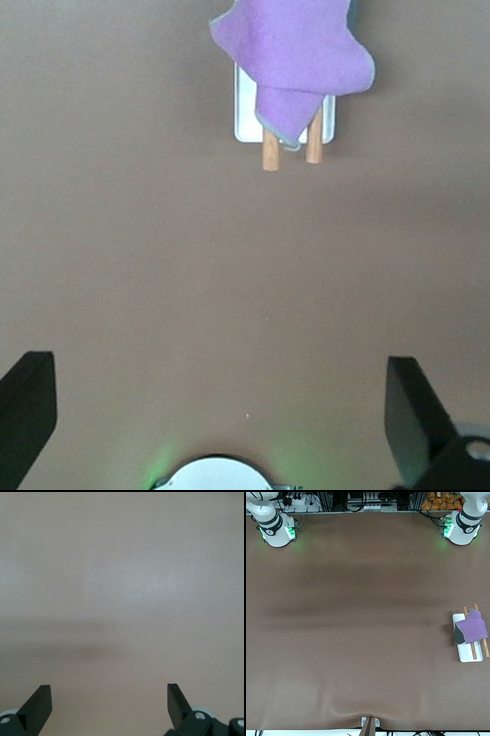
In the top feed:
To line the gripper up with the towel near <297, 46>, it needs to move 4.2 cm to the right.
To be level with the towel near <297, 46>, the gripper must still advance 30.8 cm.
